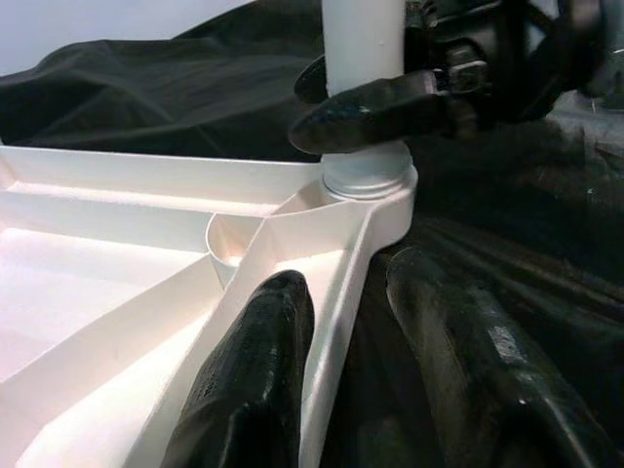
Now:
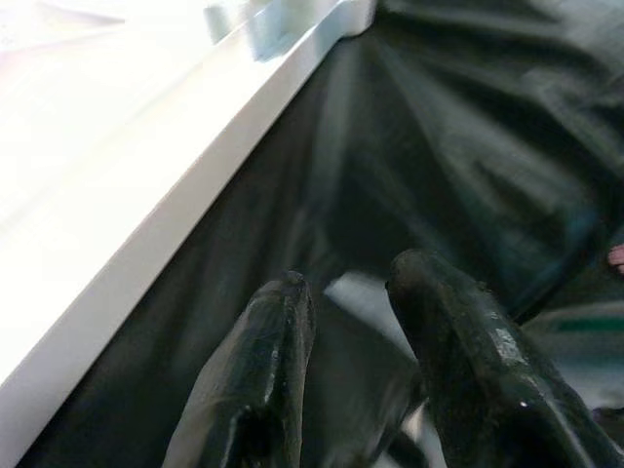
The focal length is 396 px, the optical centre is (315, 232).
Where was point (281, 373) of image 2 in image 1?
on the gripper
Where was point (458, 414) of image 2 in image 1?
on the gripper
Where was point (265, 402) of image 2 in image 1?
on the gripper
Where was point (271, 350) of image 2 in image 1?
on the gripper
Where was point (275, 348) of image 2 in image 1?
on the gripper
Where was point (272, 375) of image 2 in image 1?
on the gripper
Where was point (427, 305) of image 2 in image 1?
on the gripper
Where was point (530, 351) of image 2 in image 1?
on the gripper
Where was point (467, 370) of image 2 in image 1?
on the gripper
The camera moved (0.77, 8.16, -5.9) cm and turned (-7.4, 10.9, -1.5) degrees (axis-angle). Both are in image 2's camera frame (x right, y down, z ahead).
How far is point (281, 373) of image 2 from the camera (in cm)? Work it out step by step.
Same point in image 1: it moves with the camera, so can't triangulate
Depth ~ 6.3 cm
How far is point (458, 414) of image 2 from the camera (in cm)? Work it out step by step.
Same point in image 1: it moves with the camera, so can't triangulate
Depth ~ 6.5 cm
